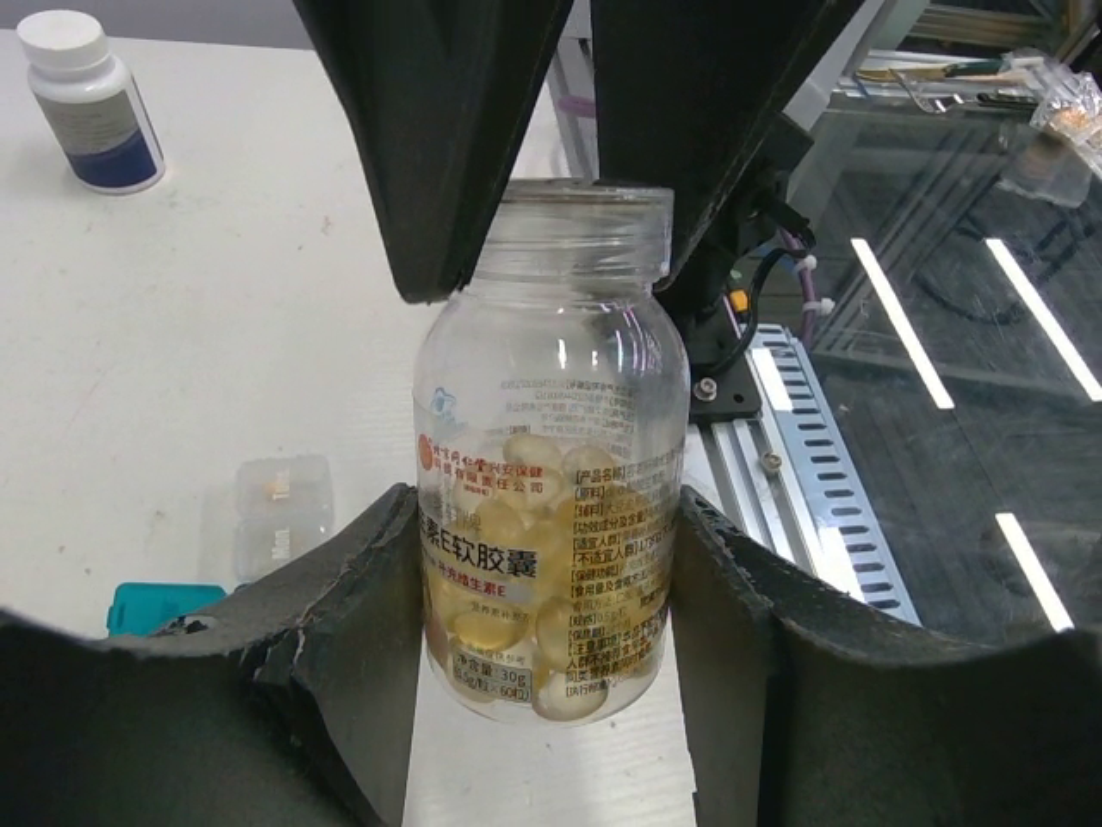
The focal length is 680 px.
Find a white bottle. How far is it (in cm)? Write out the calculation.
Position in the image: (81, 85)
Endpoints: (48, 122), (132, 78)
Size in pixels = √((132 − 48)² + (122 − 78)²) = 95 px
Physical size ≈ 5.2 cm
Distance from the camera = focal length × physical size ÷ size in pixels = 680 × 5.2 ÷ 95 = 37.2 cm
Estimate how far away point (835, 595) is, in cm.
8.8
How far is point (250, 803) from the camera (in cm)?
6.7
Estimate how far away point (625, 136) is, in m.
0.136
